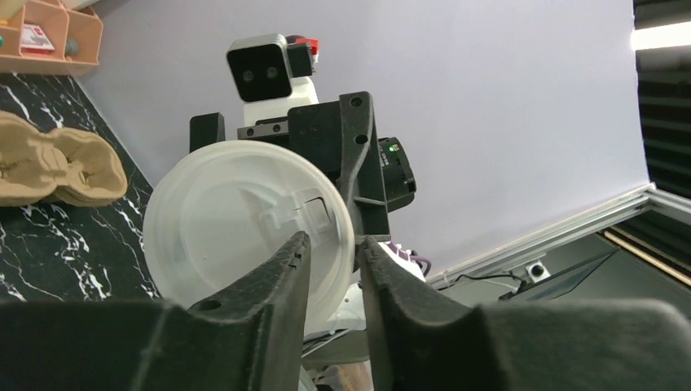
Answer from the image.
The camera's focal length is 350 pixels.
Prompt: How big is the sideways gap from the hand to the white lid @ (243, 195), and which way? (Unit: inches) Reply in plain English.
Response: Lining my fingers up with the white lid @ (243, 195) takes a sideways move of 1.5 inches to the left.

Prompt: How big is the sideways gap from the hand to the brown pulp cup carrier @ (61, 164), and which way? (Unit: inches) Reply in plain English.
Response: Lining my fingers up with the brown pulp cup carrier @ (61, 164) takes a sideways move of 13.5 inches to the left.

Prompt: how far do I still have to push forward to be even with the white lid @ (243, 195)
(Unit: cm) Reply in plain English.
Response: Along the tool axis, the white lid @ (243, 195) sits beyond the tool tip by 1.4 centimeters.

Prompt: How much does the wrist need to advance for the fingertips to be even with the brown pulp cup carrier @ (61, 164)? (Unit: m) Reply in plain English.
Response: Along the tool axis, the brown pulp cup carrier @ (61, 164) sits beyond the tool tip by 0.228 meters.

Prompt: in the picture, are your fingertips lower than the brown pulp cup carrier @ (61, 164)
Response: Yes.

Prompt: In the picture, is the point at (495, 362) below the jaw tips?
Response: Yes.

